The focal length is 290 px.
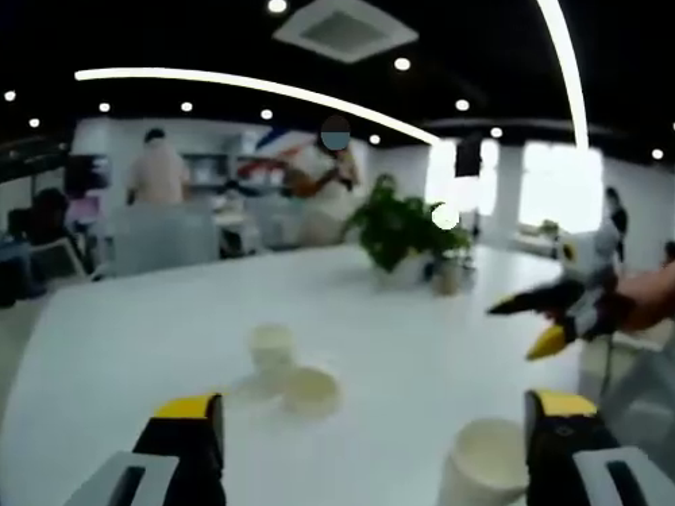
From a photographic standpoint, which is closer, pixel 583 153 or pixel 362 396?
pixel 362 396

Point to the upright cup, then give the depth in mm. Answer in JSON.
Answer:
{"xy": [270, 348], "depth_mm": 344}

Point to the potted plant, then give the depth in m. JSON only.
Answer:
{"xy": [402, 227], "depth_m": 0.785}

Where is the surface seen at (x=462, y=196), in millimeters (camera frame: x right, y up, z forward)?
(2281, 1081, 4889)

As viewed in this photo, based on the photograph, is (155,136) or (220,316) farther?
(155,136)

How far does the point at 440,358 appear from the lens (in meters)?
0.46

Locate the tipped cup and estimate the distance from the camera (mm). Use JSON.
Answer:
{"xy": [311, 389], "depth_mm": 320}

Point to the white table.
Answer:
(122, 348)

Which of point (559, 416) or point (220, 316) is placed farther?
point (220, 316)

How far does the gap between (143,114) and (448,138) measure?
227.06 inches

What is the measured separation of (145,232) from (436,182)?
5500mm

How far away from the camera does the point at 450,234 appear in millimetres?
790

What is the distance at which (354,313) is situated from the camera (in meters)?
0.66

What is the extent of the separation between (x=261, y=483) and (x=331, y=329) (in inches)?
14.63

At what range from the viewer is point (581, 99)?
200.7cm

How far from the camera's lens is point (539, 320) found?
607mm

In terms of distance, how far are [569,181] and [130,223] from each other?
18.251 feet

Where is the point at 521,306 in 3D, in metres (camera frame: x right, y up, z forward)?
(0.245, -0.069, 0.322)

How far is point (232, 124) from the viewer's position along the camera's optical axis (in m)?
4.77

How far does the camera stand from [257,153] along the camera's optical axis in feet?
16.91

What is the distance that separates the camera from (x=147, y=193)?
78.29 inches
